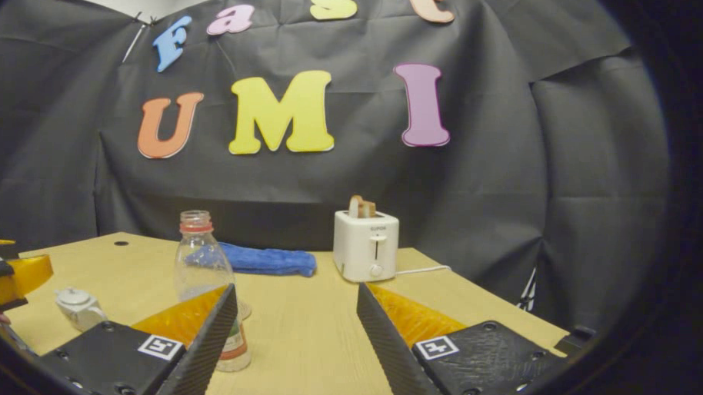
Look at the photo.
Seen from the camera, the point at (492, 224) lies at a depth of 66 centimeters.
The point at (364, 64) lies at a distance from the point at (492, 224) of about 69 centimeters.
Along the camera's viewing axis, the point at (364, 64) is 69 centimeters out.
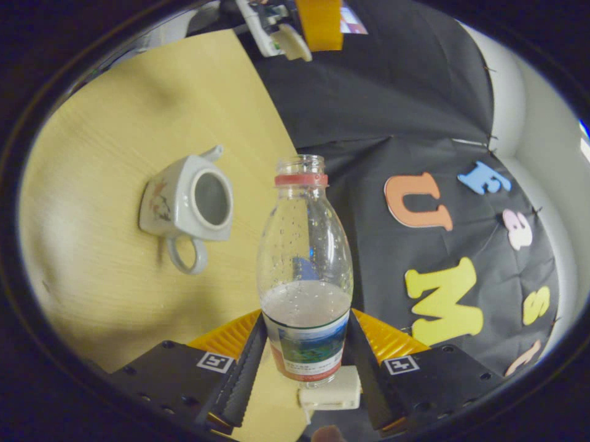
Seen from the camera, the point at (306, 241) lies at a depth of 10 centimeters.
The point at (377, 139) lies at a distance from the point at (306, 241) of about 110 centimeters.
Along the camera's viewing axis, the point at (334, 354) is 10 centimeters out.
